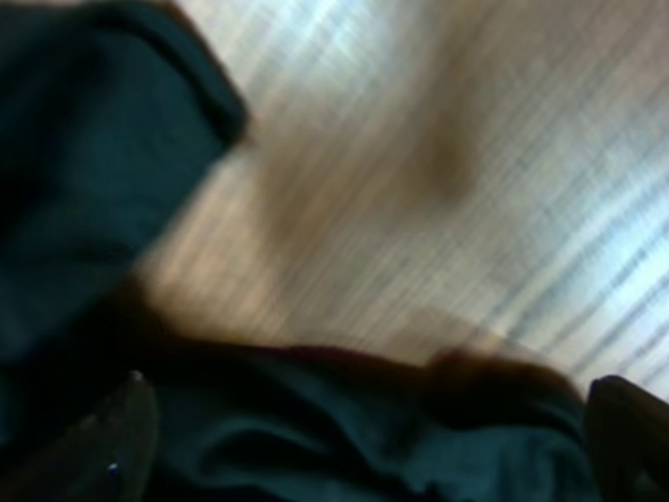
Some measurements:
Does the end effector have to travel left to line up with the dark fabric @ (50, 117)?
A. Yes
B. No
A
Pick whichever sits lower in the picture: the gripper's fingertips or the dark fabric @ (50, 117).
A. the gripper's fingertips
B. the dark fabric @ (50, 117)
A
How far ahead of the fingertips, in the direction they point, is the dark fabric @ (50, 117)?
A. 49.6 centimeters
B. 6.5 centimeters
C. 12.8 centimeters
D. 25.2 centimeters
B
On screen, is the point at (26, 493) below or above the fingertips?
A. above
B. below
B
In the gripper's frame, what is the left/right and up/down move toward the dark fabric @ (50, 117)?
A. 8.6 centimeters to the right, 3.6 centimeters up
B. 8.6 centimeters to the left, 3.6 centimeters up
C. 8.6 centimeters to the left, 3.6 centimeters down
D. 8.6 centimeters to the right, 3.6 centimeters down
B
